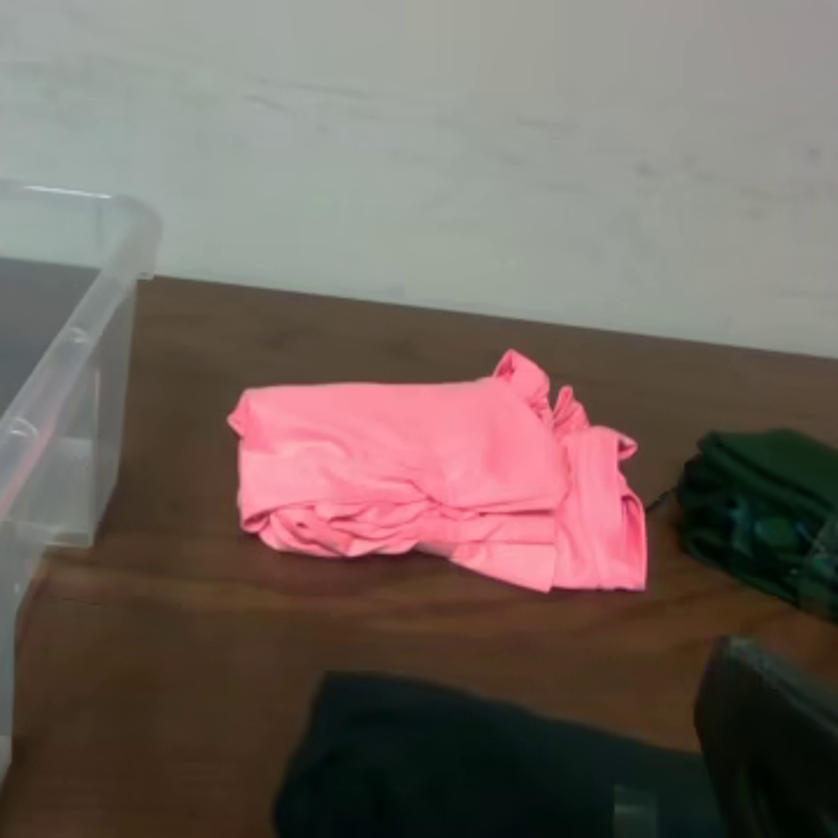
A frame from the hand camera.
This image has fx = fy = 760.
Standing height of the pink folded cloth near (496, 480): 52 mm.
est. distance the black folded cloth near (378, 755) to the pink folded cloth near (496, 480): 148 mm.
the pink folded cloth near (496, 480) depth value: 354 mm.
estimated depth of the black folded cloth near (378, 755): 249 mm.
